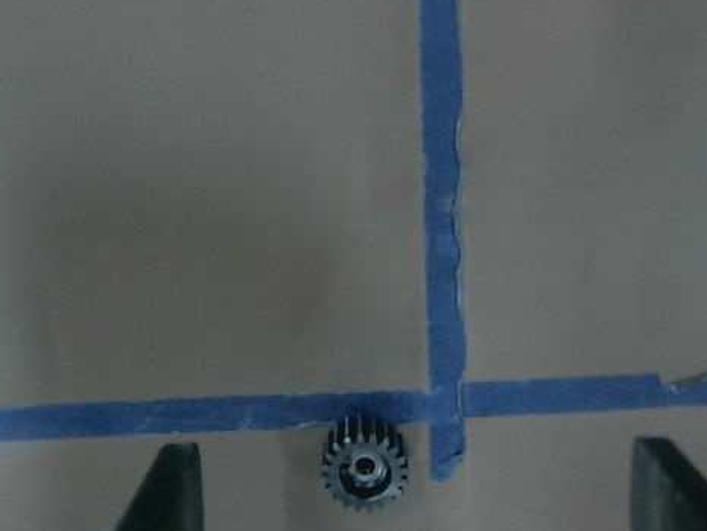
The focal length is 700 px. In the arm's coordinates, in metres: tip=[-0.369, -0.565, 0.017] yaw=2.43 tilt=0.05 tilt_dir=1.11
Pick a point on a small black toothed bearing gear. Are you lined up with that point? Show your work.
Small black toothed bearing gear: at (364, 467)
Going straight down, the gripper lands at: (403, 406)
Offset right in the image ~ -0.011 m
Offset up in the image ~ -0.013 m
Image right, in the arm's axes = (cos(yaw), sin(yaw)) = (cos(2.43), sin(2.43)) = (-0.757, 0.653)
Image up, in the arm's axes = (-sin(yaw), cos(yaw)) = (-0.653, -0.757)
Move = offset right * image right + offset up * image up = -0.011 * (-0.757, 0.653) + (-0.013) * (-0.653, -0.757) = (0.017, 0.003) m
Target = tip + move = (-0.369, -0.565) + (0.017, 0.003) = (-0.352, -0.562) m
Length of the move = sqrt(0.017**2 + 0.003**2) = 0.017 m
Lined up (within 0.02 m)? 0.017 < 0.02, so yes
